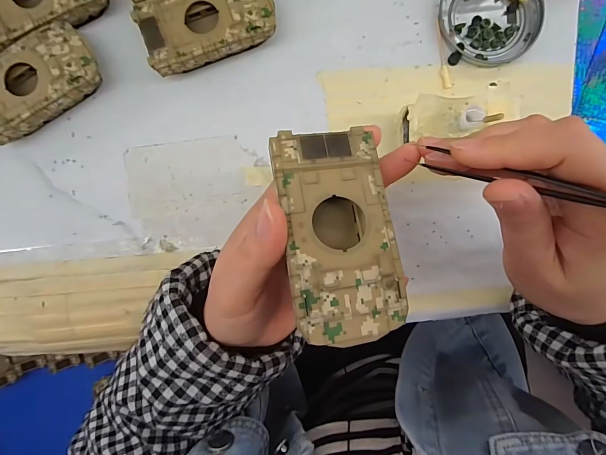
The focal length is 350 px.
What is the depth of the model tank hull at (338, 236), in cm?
16.7
